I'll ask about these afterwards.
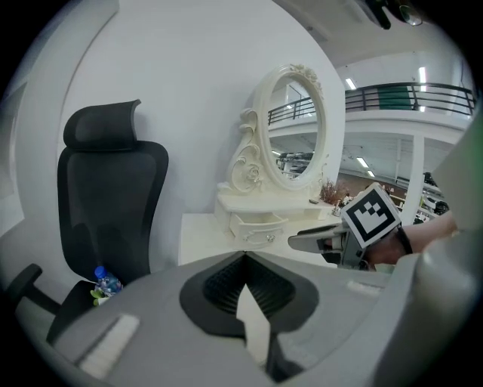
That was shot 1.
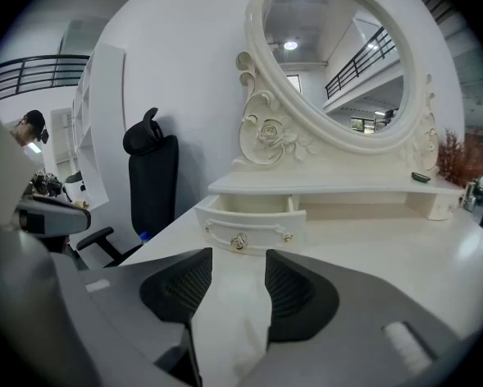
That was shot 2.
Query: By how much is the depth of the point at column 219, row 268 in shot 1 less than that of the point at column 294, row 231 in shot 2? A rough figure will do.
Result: 3 inches
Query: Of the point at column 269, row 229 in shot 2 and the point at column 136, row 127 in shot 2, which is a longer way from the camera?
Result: the point at column 136, row 127 in shot 2
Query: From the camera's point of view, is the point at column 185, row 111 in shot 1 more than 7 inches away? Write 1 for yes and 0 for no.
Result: 1
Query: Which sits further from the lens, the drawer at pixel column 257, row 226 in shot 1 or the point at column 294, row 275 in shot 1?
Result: the drawer at pixel column 257, row 226 in shot 1
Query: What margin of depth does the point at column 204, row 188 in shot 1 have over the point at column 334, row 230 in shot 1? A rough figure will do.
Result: 12 inches
